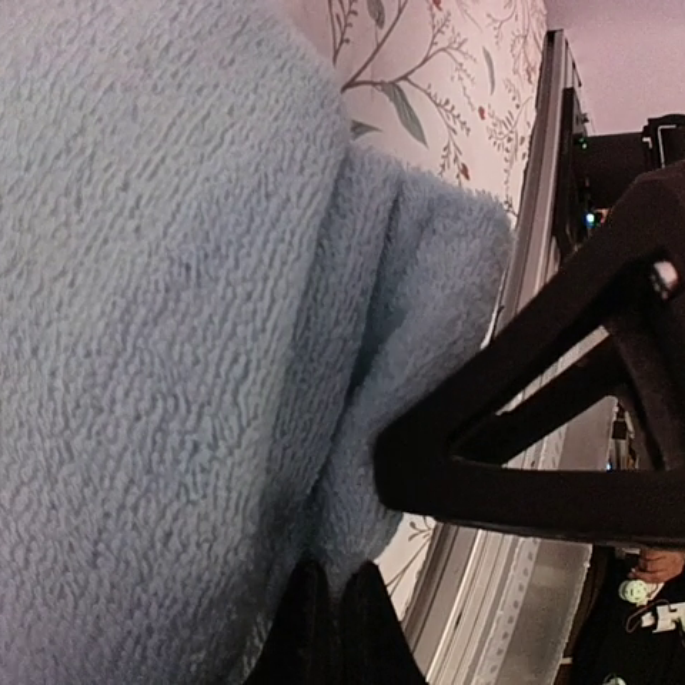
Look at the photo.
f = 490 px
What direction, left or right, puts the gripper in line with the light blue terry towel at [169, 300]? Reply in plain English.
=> Horizontally, the light blue terry towel at [169, 300] is offset from the gripper to the left.
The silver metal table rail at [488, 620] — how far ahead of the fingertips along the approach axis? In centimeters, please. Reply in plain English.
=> Projected onto the approach axis, the distance from the fingertips to the silver metal table rail at [488, 620] comes to 7.3 centimeters.
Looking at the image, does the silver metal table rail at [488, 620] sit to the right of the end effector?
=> Yep.
